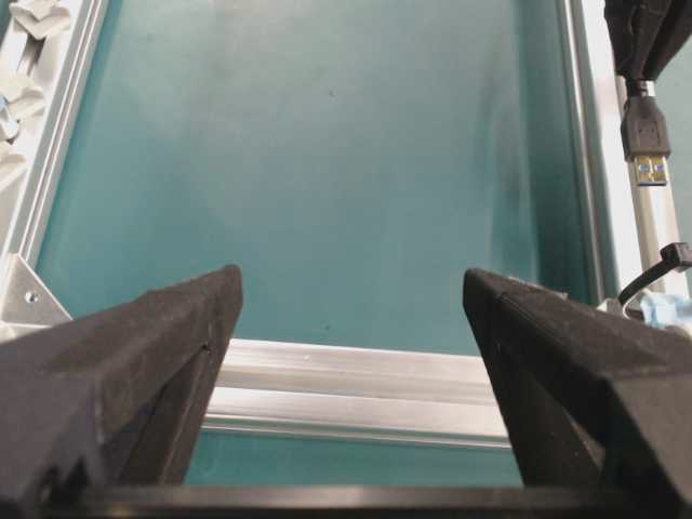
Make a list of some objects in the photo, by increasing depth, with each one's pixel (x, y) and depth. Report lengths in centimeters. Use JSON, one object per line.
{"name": "black cable tie", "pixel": [677, 255], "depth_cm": 20.7}
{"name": "silver aluminum frame", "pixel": [264, 386], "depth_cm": 25.7}
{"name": "silver metal corner bracket", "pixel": [58, 64], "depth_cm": 30.6}

